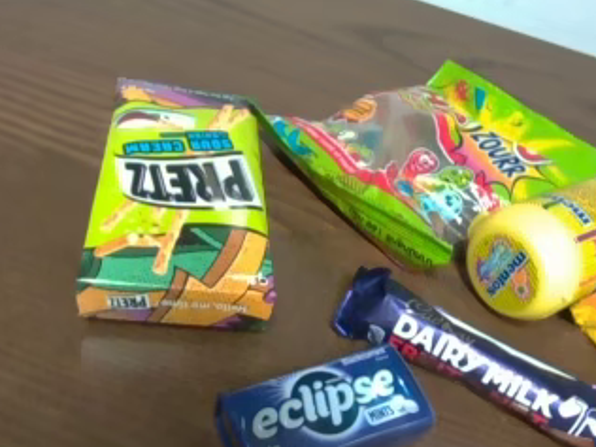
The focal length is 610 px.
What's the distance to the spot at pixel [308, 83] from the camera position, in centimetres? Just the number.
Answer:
43.0
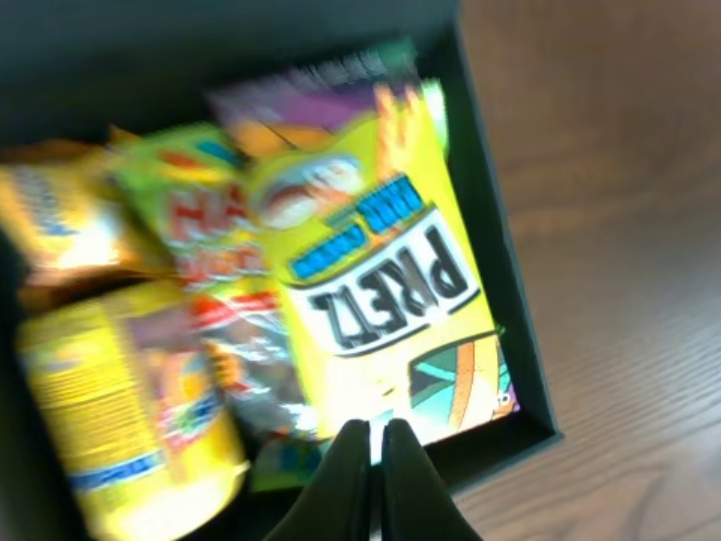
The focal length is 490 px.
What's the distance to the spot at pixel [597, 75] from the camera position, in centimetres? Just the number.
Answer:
30.3
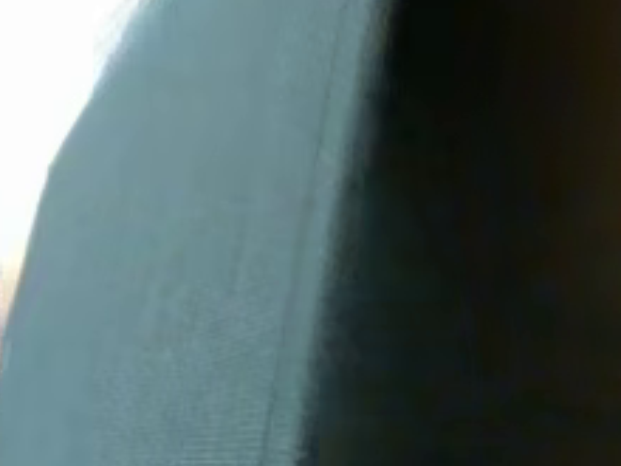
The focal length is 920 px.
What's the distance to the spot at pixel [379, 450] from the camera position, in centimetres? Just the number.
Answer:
19.0
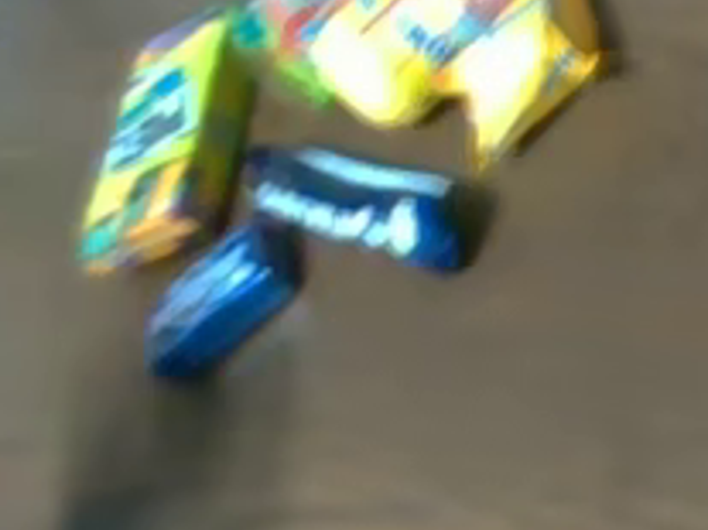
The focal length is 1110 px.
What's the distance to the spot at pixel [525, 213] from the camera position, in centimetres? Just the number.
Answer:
41.9
